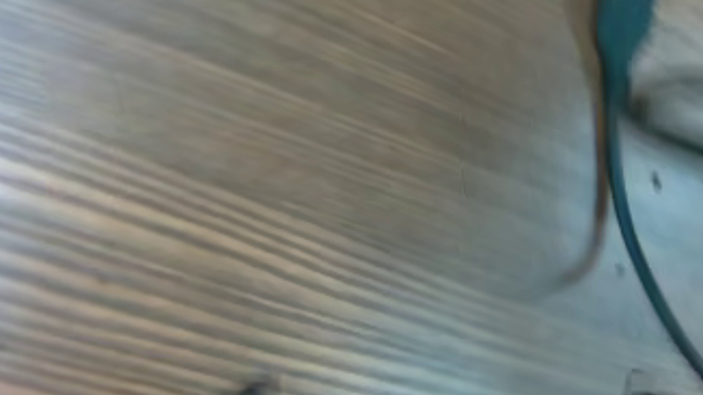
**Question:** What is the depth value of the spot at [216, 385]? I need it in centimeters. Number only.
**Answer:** 27.3

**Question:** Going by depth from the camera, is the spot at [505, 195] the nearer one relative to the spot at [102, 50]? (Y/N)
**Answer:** N

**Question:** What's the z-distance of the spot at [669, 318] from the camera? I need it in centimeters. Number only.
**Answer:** 30.4

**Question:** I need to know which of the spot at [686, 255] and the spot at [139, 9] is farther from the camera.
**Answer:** spot at [686, 255]

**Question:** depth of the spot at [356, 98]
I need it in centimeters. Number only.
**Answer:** 24.0

